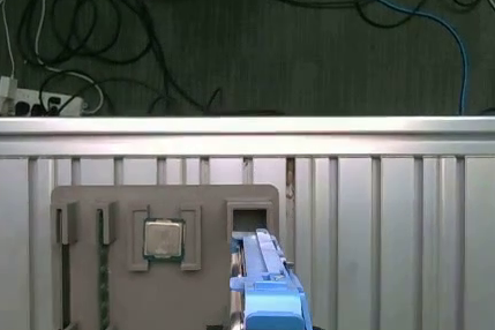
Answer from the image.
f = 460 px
The nearer to the camera, of the disk at [267, 285] and the ribbed metal table at [422, 265], is the disk.
The real-world width of the processor chip at [163, 240] is close to 3cm.
In this image, the depth of the grey fixture plate at [95, 285] is roughly 41cm.
The Euclidean distance from the ribbed metal table at [422, 265] to the processor chip at [163, 240] measures 24cm.
The distance from the camera to the processor chip at [163, 240] is 40cm.
